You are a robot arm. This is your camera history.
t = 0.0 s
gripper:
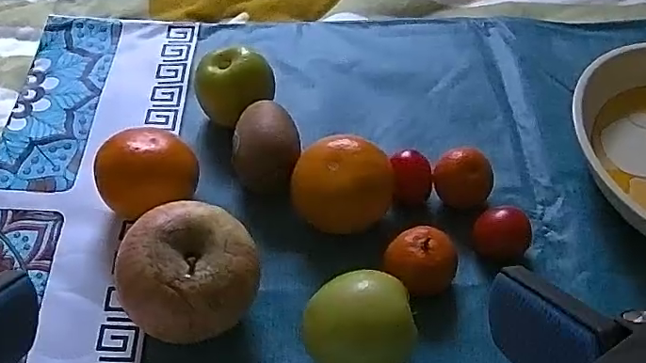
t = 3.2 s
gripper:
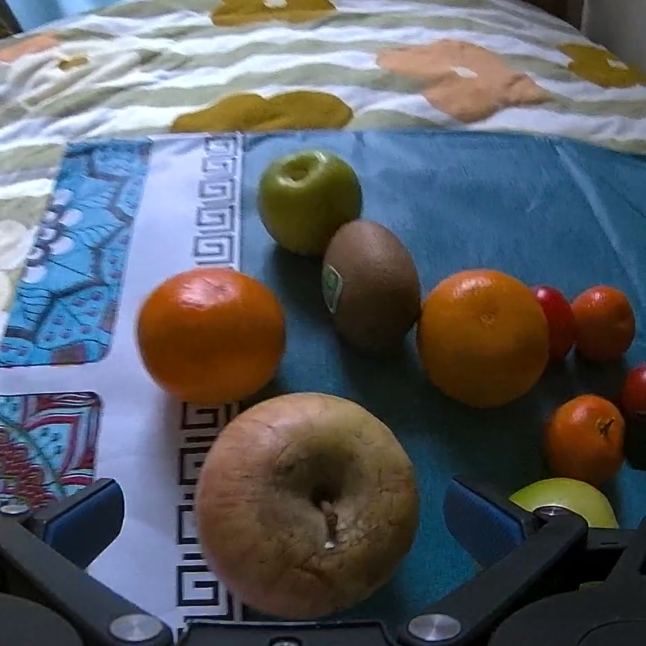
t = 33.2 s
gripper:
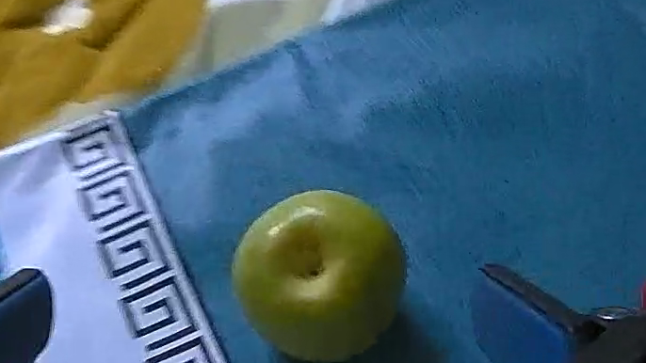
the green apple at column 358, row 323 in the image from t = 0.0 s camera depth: 12.5 in
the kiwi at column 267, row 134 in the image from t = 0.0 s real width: 1.6 in
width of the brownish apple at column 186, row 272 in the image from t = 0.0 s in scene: 2.8 in
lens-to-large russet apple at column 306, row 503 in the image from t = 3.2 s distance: 5.5 in
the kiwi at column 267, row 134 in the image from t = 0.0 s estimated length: 2.3 in
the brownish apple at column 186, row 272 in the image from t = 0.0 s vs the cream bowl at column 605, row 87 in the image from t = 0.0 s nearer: the brownish apple
